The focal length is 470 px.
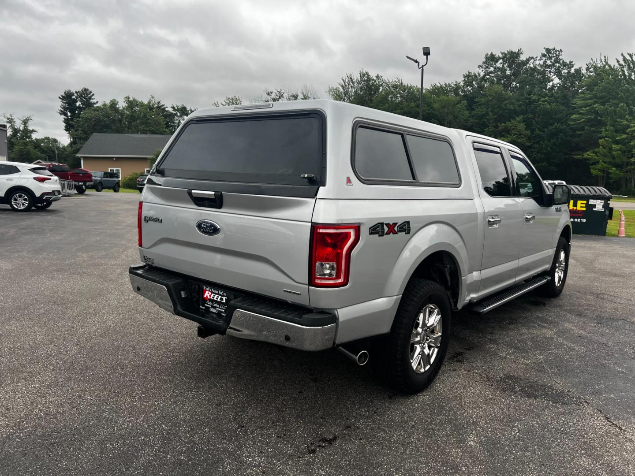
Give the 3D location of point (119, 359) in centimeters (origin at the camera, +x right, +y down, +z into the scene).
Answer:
(-166, 102, 392)

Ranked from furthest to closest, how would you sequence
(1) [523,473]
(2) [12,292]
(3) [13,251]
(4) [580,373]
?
(3) [13,251], (2) [12,292], (4) [580,373], (1) [523,473]

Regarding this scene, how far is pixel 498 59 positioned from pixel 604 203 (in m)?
74.8

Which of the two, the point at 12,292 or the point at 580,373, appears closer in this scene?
the point at 580,373

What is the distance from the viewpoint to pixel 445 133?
13.1ft

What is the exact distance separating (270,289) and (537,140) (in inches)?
2274

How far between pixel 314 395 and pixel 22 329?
311 centimetres

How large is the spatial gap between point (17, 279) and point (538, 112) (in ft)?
197

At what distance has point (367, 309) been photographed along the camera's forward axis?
2.88 m

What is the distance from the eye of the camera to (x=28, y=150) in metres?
71.2

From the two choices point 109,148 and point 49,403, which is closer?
point 49,403

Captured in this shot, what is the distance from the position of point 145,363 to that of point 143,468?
57.6 inches

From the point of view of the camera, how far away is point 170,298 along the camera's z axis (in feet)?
11.0

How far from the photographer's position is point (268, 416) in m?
3.05

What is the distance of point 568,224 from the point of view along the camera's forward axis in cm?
632

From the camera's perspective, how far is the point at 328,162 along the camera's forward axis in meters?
2.76

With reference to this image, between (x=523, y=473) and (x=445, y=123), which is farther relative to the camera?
(x=445, y=123)

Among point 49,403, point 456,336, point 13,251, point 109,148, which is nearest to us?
point 49,403

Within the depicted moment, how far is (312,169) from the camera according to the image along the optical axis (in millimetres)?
2826

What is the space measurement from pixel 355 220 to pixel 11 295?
16.7ft

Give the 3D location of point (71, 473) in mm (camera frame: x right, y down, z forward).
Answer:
(-1284, 1229, 2436)

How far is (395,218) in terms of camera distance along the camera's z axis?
9.98 ft

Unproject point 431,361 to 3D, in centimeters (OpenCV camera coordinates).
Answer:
(86, 93, 352)
